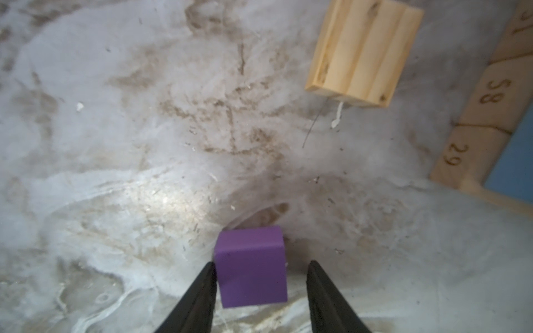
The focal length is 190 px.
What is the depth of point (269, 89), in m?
0.079
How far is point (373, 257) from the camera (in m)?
0.098
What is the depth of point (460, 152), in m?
0.079
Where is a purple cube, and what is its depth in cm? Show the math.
Pixel: (248, 250)
Edges: (216, 270), (285, 263)
Size in the image = √((285 - 216)² + (270 - 263)²) = 69 px
Real size ≈ 3.1 cm
Distance from the camera = focal length · real size / size in the image = 190 · 3.1 / 69 = 8.5 cm
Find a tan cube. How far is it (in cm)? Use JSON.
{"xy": [369, 29], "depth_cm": 6.2}
